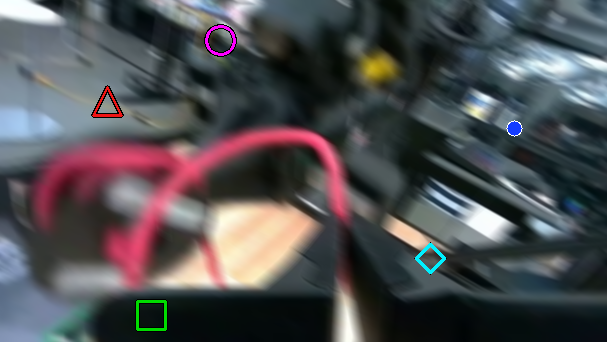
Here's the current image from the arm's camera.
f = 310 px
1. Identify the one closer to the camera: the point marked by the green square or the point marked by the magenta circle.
the point marked by the green square
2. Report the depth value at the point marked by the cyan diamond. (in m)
0.51m
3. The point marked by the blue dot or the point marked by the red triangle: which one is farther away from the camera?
the point marked by the blue dot
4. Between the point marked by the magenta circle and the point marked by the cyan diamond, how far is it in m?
2.08m
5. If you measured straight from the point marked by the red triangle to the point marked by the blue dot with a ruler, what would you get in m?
3.74m
